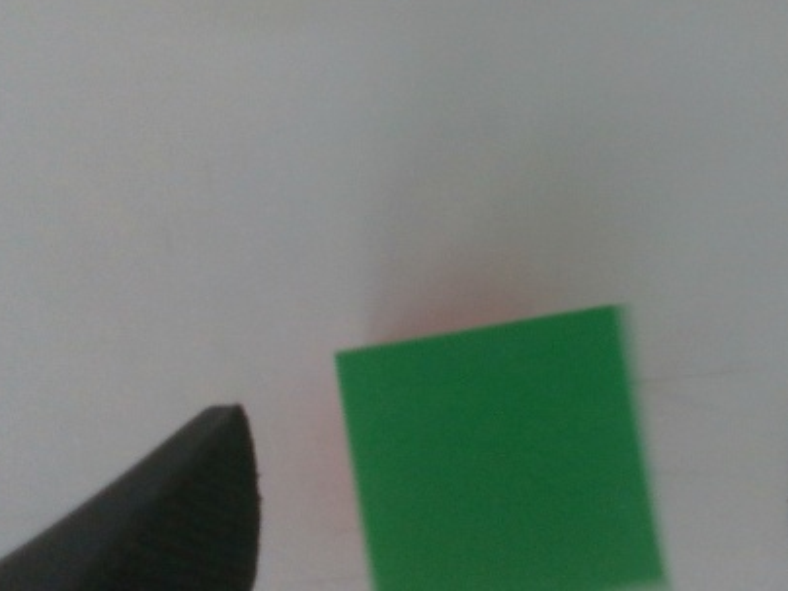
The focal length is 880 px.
The distance from the gripper fingertips to the green cube is what (m)? Roughly is fine. Leave out the unit. Answer: 0.02
